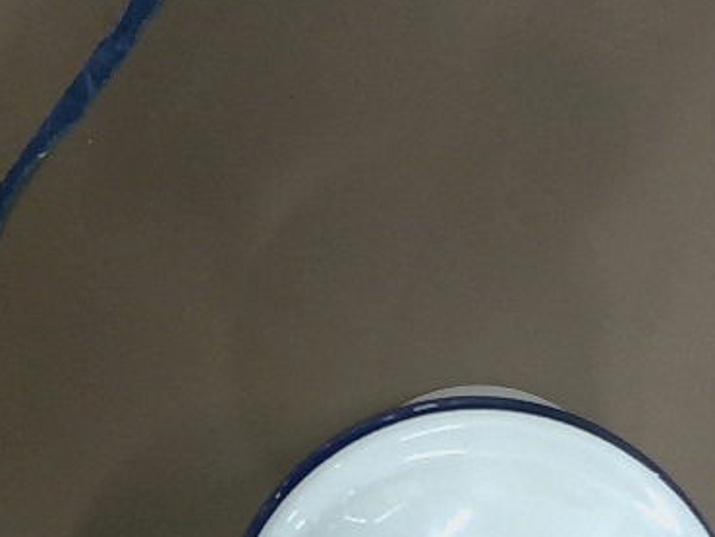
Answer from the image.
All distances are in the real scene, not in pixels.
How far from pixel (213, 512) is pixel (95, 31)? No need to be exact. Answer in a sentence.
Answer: The direct distance between pixel (95, 31) and pixel (213, 512) works out to 158 millimeters.
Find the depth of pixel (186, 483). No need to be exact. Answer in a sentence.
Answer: From where the picture was taken, pixel (186, 483) is about 288 millimeters away.
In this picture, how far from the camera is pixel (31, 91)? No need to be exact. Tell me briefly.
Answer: Pixel (31, 91) appears at a camera distance of 300 millimeters.
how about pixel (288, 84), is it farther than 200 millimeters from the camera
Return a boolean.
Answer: True
